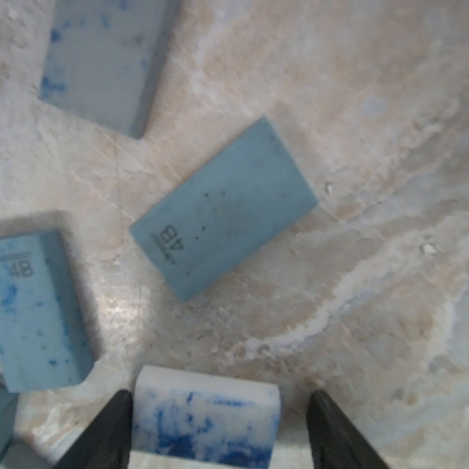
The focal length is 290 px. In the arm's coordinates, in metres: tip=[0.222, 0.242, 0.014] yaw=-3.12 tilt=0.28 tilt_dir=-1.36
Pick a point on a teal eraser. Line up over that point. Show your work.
Teal eraser: pixel (19, 268)
Spot straight below the gripper: (224, 408)
Error right in the image: about -0.057 m
Error up in the image: about 0.045 m
Image right, in the arm's axes = (cos(yaw), sin(yaw)) = (cos(-3.12), sin(-3.12)) = (-1.000, -0.022)
Image up, in the arm's axes = (-sin(yaw), cos(yaw)) = (0.022, -1.000)
Move = error right * image right + error up * image up = -0.057 * (-1.000, -0.022) + 0.045 * (0.022, -1.000) = (0.058, -0.044) m
New position = tip + move = (0.222, 0.242) + (0.058, -0.044) = (0.280, 0.198) m
Length of the move = sqrt(0.058^2 + (-0.044)^2) = 0.073 m
Lined up to begin with (within 0.02 m)? 0.073 >= 0.02, so no
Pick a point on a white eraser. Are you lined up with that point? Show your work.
White eraser: pixel (202, 417)
Spot straight below the gripper: (224, 408)
Error right in the image: about -0.007 m
Error up in the image: about 0.001 m
Image right, in the arm's axes = (cos(yaw), sin(yaw)) = (cos(-3.12), sin(-3.12)) = (-1.000, -0.022)
Image up, in the arm's axes = (-sin(yaw), cos(yaw)) = (0.022, -1.000)
Move = error right * image right + error up * image up = -0.007 * (-1.000, -0.022) + 0.001 * (0.022, -1.000) = (0.007, -0.001) m
New position = tip + move = (0.222, 0.242) + (0.007, -0.001) = (0.229, 0.241) m
Length of the move = sqrt(0.007^2 + (-0.001)^2) = 0.007 m
Lined up (within 0.02 m)? 0.007 < 0.02, so yes
